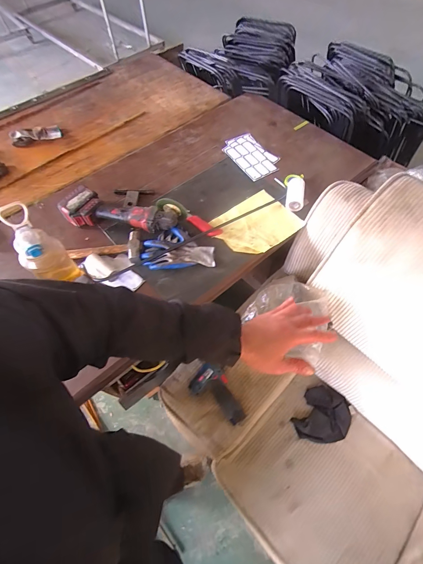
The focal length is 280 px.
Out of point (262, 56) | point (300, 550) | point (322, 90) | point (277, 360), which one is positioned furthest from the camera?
point (262, 56)

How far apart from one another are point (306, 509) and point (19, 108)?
2036 mm

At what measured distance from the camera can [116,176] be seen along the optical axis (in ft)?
3.41

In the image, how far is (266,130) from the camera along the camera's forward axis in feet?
3.78

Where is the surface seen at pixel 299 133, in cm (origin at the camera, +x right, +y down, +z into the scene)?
(36.5, -61.4, 115.9)

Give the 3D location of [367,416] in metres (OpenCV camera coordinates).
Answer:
(0.533, 0.461, 0.955)

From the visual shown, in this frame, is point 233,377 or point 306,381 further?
point 306,381

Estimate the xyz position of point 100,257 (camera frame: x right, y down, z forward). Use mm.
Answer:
(-340, -76, 857)

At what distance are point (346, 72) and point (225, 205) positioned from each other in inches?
36.36

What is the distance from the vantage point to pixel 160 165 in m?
1.07

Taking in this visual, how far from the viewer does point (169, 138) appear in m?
1.14

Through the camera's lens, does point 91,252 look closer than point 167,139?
Yes

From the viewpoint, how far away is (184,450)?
1290 mm

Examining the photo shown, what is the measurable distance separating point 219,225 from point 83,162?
632mm

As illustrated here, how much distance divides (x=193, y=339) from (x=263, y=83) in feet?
4.48

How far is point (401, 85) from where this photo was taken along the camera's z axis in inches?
55.44

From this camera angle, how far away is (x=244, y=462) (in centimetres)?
93.1

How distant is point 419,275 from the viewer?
0.69 metres

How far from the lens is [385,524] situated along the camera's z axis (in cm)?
81.4

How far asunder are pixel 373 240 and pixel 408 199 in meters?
0.14

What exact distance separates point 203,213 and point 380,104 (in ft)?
2.97

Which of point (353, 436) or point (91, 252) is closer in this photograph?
point (91, 252)

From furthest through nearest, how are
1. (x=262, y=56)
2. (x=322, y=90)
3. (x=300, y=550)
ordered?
(x=262, y=56), (x=322, y=90), (x=300, y=550)
